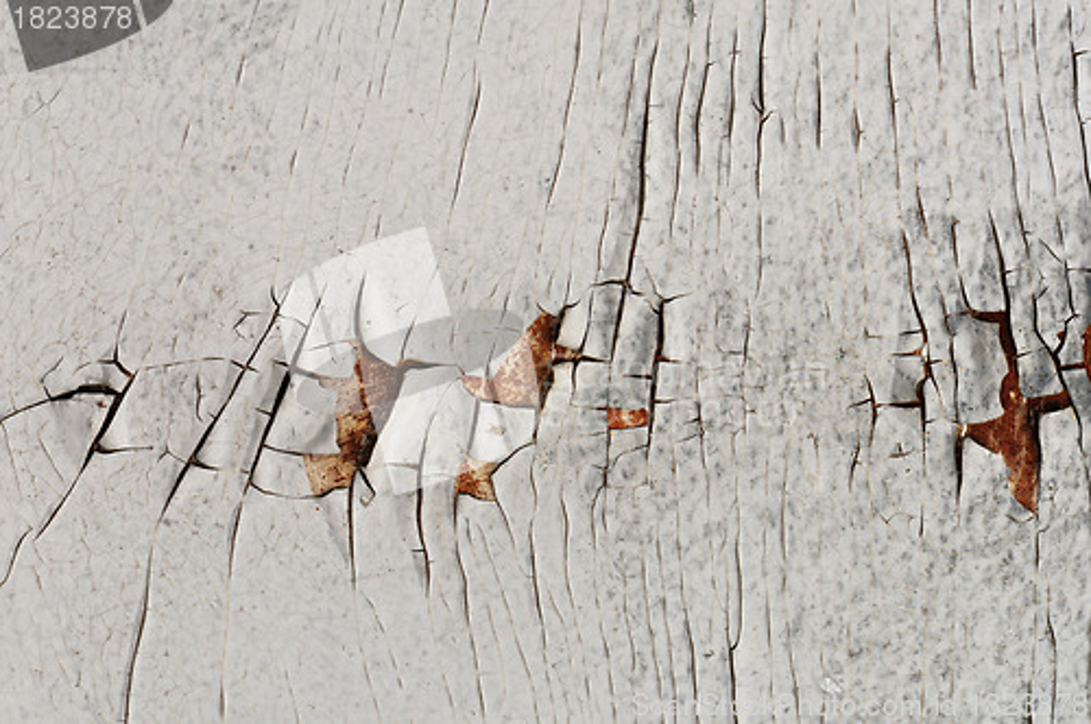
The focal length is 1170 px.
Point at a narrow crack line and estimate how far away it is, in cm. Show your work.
Position in the image: (88, 456)
Opposite edges: (36, 539), (134, 373)
Size in the image = √((134 − 36)² + (539 − 373)²) = 193 px
Real size ≈ 3.2 cm
Depth = focal length × real size / size in the image = 1170 × 3.2 / 193 = 19.4 cm
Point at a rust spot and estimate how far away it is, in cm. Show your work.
Position in the image: (356, 419)
Opposite edges: (321, 493), (382, 363)
Size in the image = √((382 − 321)² + (493 − 363)²) = 144 px
Real size ≈ 2.4 cm
Depth = focal length × real size / size in the image = 1170 × 2.4 / 144 = 19.5 cm
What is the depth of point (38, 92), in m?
0.20
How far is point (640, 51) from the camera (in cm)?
19.3
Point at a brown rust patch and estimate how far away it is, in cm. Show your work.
Position in the image: (1017, 417)
Opposite edges: (1006, 312), (1020, 504)
Size in the image = √((1020 − 1006)² + (504 − 312)²) = 193 px
Real size ≈ 3.2 cm
Depth = focal length × real size / size in the image = 1170 × 3.2 / 193 = 19.4 cm
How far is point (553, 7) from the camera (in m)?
0.19
